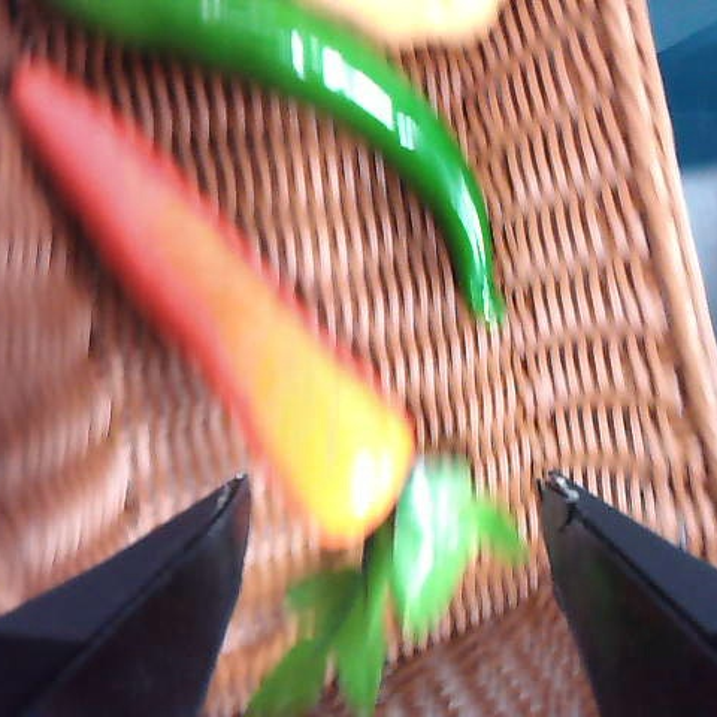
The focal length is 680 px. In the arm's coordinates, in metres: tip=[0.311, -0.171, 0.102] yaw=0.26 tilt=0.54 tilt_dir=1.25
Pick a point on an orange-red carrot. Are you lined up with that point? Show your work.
Orange-red carrot: pixel (223, 315)
Going straight down, the gripper lands at: (345, 478)
Offset right in the picture ≈ -0.031 m
Offset up in the picture ≈ 0.042 m
Picture right, in the arm's axes = (cos(yaw), sin(yaw)) = (cos(0.26), sin(0.26)) = (0.966, 0.257)
Picture up, in the arm's axes = (-sin(yaw), cos(yaw)) = (-0.257, 0.966)
Move = offset right × picture right + offset up × picture up = -0.031 × (0.966, 0.257) + 0.042 × (-0.257, 0.966) = (-0.041, 0.033) m
Goal = tip + move = (0.311, -0.171) + (-0.041, 0.033) = (0.270, -0.138) m
Distance to move = √((-0.041)² + 0.033²) = 0.053 m
Lined up (within 0.02 m)? 0.053 ≥ 0.02, so no
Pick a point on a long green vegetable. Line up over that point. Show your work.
Long green vegetable: pixel (372, 105)
Going straight down, the gripper lands at: (345, 478)
Offset right in the picture ≈ 0.011 m
Offset up in the picture ≈ 0.106 m
Picture right, in the arm's axes = (cos(yaw), sin(yaw)) = (cos(0.26), sin(0.26)) = (0.966, 0.257)
Picture up, in the arm's axes = (-sin(yaw), cos(yaw)) = (-0.257, 0.966)
Move = offset right × picture right + offset up × picture up = 0.011 × (0.966, 0.257) + 0.106 × (-0.257, 0.966) = (-0.017, 0.105) m
Goal = tip + move = (0.311, -0.171) + (-0.017, 0.105) = (0.294, -0.066) m
Distance to move = √((-0.017)² + 0.105²) = 0.106 m
Lined up before moving (within 0.02 m)? 0.106 ≥ 0.02, so no
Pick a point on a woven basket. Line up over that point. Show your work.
Woven basket: pixel (595, 345)
Going straight down, the gripper lands at: (345, 478)
Offset right in the picture ≈ 0.084 m
Offset up in the picture ≈ 0.038 m
Picture right, in the arm's axes = (cos(yaw), sin(yaw)) = (cos(0.26), sin(0.26)) = (0.966, 0.257)
Picture up, in the arm's axes = (-sin(yaw), cos(yaw)) = (-0.257, 0.966)
Move = offset right × picture right + offset up × picture up = 0.084 × (0.966, 0.257) + 0.038 × (-0.257, 0.966) = (0.071, 0.058) m
Goal = tip + move = (0.311, -0.171) + (0.071, 0.058) = (0.382, -0.113) m
Distance to move = √(0.071² + 0.058²) = 0.092 m
Lined up before moving (within 0.02 m)? 0.092 ≥ 0.02, so no
